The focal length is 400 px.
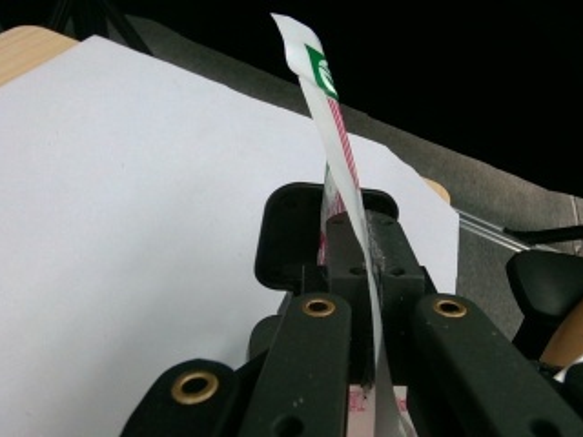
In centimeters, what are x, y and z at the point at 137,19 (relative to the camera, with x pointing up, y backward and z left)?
(81.2, -164.6, 62.1)

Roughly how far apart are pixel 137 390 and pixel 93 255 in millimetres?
116

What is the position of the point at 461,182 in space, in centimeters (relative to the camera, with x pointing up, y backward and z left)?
(14.2, -152.9, -68.4)

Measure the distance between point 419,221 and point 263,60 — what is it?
3.935 ft

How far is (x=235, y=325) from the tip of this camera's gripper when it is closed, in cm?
22.4

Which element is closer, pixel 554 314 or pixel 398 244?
pixel 398 244

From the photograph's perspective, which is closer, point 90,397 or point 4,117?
point 90,397

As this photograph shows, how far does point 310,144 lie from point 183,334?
0.861 feet

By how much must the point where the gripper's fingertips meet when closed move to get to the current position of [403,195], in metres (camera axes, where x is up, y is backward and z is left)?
(0.032, -0.331, -0.109)

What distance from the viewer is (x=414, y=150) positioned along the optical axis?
1.595m

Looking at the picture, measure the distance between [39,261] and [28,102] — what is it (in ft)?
0.646

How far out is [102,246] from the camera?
0.335 metres

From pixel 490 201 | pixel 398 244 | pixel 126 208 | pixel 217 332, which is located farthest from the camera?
pixel 490 201

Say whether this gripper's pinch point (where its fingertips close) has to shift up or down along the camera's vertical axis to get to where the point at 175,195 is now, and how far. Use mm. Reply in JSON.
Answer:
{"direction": "up", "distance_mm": 28}

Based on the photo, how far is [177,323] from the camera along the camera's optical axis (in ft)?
1.000

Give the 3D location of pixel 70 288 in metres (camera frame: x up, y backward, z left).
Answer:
(-0.052, -0.307, 0.164)

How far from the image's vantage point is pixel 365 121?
1641 millimetres

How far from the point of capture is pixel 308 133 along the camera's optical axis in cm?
48.0

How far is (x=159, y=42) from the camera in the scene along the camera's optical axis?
1629mm

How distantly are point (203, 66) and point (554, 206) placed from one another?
5.093ft

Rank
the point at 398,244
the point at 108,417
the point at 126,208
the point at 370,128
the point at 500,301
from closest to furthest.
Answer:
the point at 398,244
the point at 108,417
the point at 126,208
the point at 500,301
the point at 370,128

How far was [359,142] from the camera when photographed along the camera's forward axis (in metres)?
0.486

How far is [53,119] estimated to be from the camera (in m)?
0.413

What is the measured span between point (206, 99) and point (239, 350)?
310 mm

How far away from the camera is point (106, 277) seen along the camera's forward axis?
31.8 centimetres

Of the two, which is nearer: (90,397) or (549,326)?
(90,397)

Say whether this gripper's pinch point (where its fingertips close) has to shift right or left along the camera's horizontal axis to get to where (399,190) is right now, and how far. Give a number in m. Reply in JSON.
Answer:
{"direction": "right", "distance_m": 0.106}
